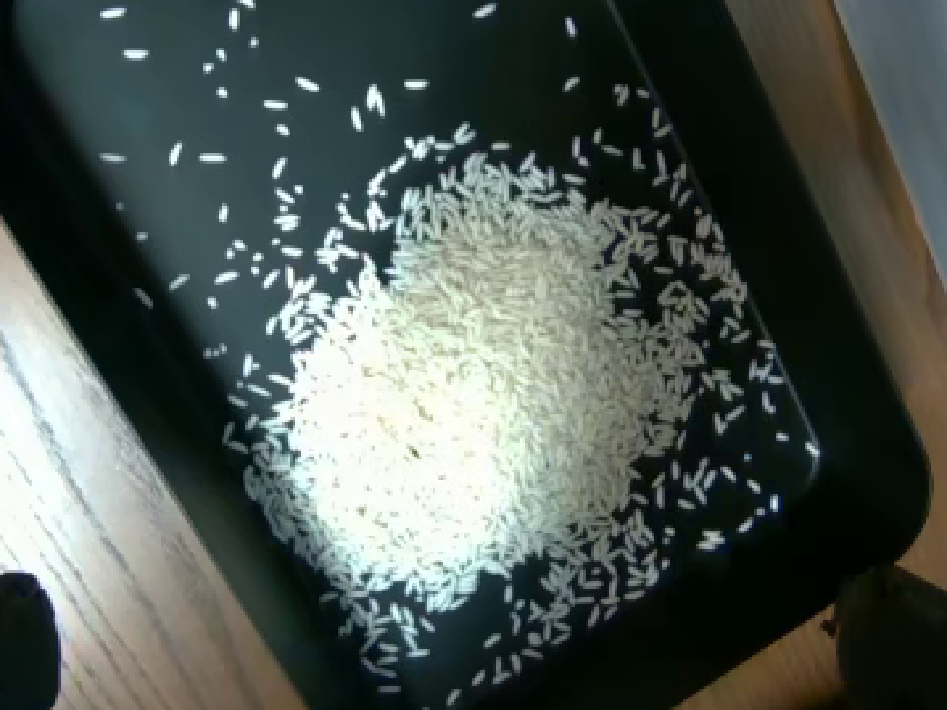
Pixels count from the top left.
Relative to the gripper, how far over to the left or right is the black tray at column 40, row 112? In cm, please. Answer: Left by 10.7 centimeters.
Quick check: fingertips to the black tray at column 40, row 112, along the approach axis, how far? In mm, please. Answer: 159 millimeters.
